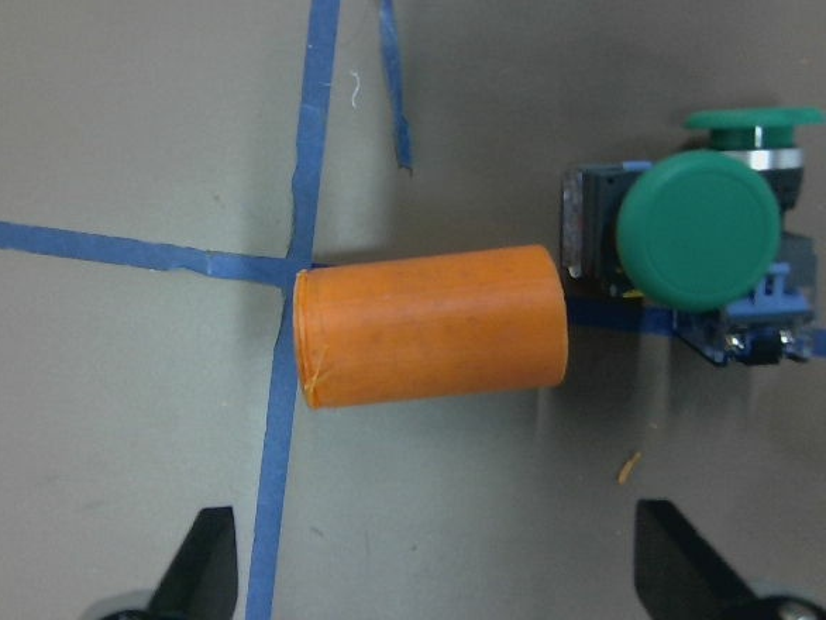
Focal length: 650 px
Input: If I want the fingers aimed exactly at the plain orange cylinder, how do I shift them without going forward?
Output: 0.3 cm right, 4.1 cm up
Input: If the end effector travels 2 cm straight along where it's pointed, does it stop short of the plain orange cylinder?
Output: Yes
